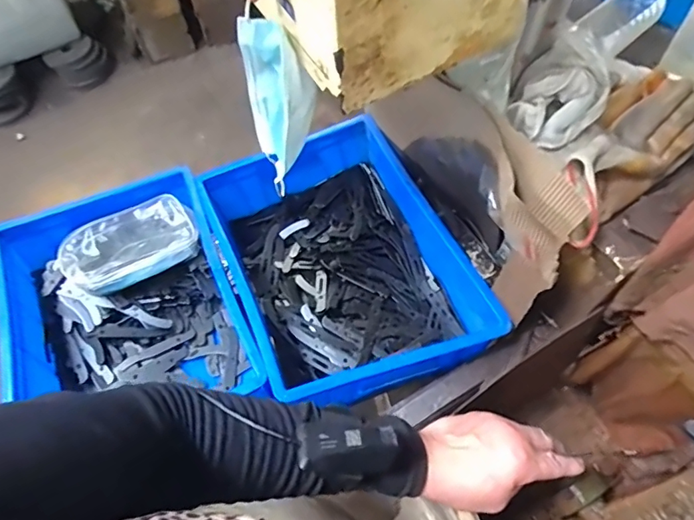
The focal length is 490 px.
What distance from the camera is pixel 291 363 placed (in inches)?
27.08

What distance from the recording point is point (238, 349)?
2.374ft

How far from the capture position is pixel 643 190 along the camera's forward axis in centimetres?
52.2

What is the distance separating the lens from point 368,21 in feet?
1.210

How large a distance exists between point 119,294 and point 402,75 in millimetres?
541

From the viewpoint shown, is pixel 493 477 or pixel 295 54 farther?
pixel 295 54

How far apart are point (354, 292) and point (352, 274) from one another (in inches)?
1.12

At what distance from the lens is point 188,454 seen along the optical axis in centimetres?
32.8

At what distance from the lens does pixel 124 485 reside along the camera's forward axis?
10.99 inches

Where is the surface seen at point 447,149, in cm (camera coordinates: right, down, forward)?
(13.2, -14.6, 65.2)

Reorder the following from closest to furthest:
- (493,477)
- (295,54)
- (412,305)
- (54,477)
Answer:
(54,477), (493,477), (295,54), (412,305)

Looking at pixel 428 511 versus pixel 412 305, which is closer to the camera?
pixel 428 511

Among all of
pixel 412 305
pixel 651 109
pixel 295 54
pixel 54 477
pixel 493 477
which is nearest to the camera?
pixel 54 477

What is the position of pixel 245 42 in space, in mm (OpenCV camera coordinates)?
(-100, -213, 481)

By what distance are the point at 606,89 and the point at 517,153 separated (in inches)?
4.55

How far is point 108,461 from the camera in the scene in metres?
0.272

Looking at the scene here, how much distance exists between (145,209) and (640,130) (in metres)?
0.671

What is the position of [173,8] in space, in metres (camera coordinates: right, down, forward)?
(-0.646, -0.931, 1.811)

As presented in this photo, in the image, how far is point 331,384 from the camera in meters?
0.568

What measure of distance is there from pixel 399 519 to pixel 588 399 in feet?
0.953

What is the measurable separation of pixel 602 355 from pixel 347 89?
39.0cm

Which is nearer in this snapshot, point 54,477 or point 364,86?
point 54,477

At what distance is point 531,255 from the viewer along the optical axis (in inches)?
20.80
